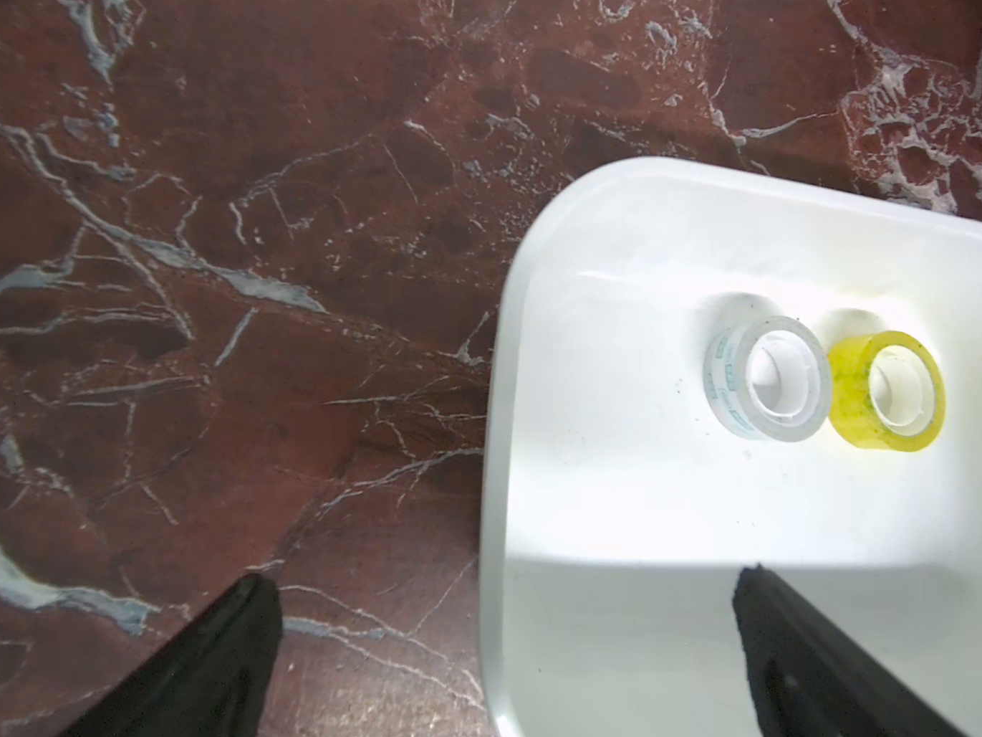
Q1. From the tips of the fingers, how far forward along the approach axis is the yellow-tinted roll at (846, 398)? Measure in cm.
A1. 10.9 cm forward.

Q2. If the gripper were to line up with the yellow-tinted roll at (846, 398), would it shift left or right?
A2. The answer is right.

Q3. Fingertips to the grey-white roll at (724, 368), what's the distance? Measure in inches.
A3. 5.5 in, roughly.

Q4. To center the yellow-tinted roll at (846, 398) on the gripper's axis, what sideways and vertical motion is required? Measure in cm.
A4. Shift 14.7 cm right and 3.5 cm down.

